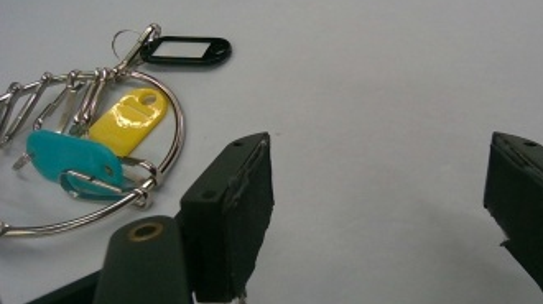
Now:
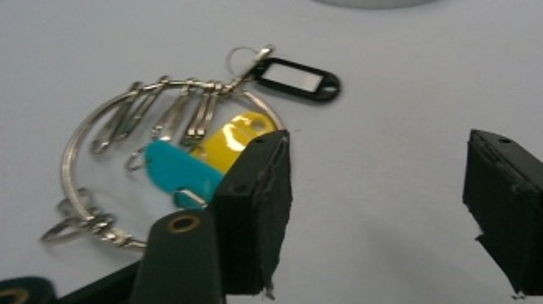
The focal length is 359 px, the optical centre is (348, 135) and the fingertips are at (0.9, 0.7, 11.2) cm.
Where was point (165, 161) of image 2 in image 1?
[49, 148]
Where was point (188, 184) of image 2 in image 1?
[75, 166]
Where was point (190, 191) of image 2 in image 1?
[77, 171]
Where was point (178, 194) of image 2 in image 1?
[66, 176]
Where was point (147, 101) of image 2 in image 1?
[29, 100]
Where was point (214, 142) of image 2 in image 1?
[102, 122]
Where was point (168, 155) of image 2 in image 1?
[52, 142]
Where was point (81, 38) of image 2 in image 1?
out of view
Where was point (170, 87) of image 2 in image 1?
[52, 83]
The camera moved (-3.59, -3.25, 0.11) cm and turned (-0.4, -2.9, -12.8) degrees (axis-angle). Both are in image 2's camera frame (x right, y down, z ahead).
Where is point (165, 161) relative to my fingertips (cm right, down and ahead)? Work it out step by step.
Match in image 1: (49, 148)
Lens distortion: small
Without the rotation = (49, 148) rotated by (0.4, 2.9, 12.8) degrees = (83, 83)
Shift in x = 83 - 165 = -82 px
Pixels from centre = 83 - 348 = -265 px
Depth = (focal length * move right - pixels from centre * move ahead) / shift = (359 * (-3.59) - (-265) * 0.11) / (-82) = (-1288.81 - (-29.15)) / (-82) = -1259.66 / (-82) = 15.4 cm
Right of the camera = (x - centre x) * depth / focal length = (165 - 348) * 15.4 / 359 = -7.9 cm
Down from the camera = (y - centre y) * depth / focal length = (161 - 135) * 15.4 / 359 = 1.1 cm
From the fingertips = (right, down, depth) - fingertips = (-7.9, 1.1, 15.4) - (0.9, 0.7, 11.2) = (-8.8, 0.4, 4.2) cm
Between the fingers? no
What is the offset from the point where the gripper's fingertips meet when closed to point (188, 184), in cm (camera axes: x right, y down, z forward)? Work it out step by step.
Match in image 1: (75, 166)
Lens distortion: small
Without the rotation = (75, 166) rotated by (0.4, 2.9, 12.8) degrees = (103, 105)
Shift in x = 103 - 188 = -85 px
Pixels from centre = 103 - 348 = -245 px
Depth = (focal length * move right - pixels from centre * move ahead) / shift = (359 * (-3.59) - (-245) * 0.11) / (-85) = (-1288.81 - (-26.95)) / (-85) = -1261.86 / (-85) = 14.8 cm
Right of the camera = (x - centre x) * depth / focal length = (188 - 348) * 14.8 / 359 = -6.6 cm
Down from the camera = (y - centre y) * depth / focal length = (184 - 135) * 14.8 / 359 = 2.0 cm
From the fingertips = (right, down, depth) - fingertips = (-6.6, 2.0, 14.8) - (0.9, 0.7, 11.2) = (-7.5, 1.3, 3.6) cm
Between the fingers? no
